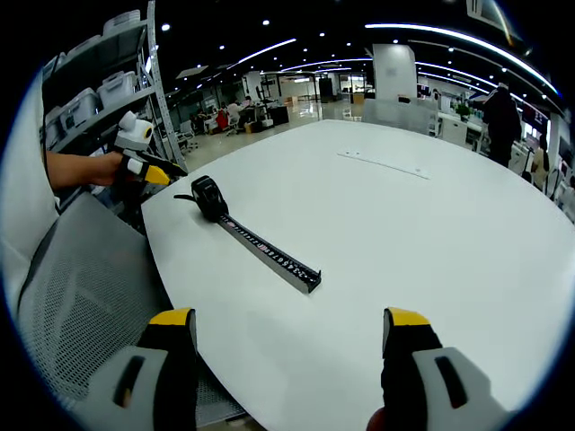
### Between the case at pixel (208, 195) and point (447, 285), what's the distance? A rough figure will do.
Roughly 0.43 metres

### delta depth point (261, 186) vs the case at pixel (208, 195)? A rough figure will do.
Roughly 0.11 metres

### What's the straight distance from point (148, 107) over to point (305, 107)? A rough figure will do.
Roughly 5.22 metres

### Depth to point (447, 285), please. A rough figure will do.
Roughly 0.18 metres

